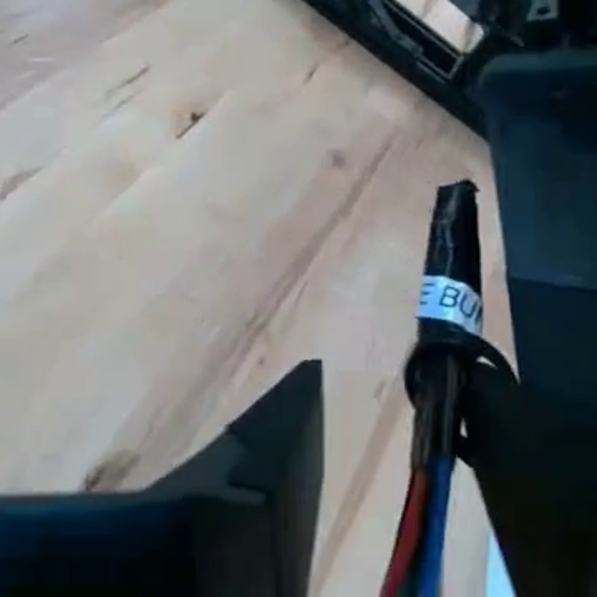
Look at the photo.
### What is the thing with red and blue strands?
It is a bundle of wires with a black wrapped end.

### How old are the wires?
Can't tell from the photo.

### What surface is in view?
A light wooden surface.

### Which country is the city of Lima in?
Lima is in Peru.

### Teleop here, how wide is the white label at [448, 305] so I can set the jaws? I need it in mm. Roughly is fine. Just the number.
13

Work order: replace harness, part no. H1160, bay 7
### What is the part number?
H1160

